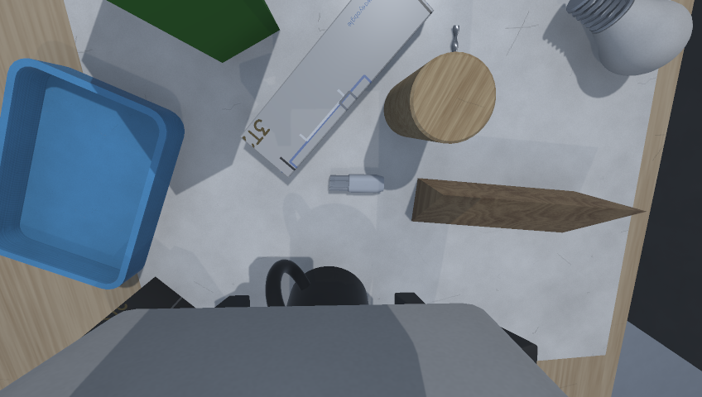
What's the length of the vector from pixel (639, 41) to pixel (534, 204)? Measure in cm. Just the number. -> 12.4
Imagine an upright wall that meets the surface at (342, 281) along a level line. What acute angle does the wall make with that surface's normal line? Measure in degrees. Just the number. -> 90
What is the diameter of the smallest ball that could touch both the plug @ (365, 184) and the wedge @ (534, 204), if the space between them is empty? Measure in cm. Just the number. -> 2.9
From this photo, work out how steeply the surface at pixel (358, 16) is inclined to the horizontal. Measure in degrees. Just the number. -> 0
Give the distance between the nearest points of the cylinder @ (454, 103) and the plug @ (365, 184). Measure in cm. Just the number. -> 3.5
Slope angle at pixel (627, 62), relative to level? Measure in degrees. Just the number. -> 71
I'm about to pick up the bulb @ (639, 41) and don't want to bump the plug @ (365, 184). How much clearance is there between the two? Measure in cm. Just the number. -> 16.9
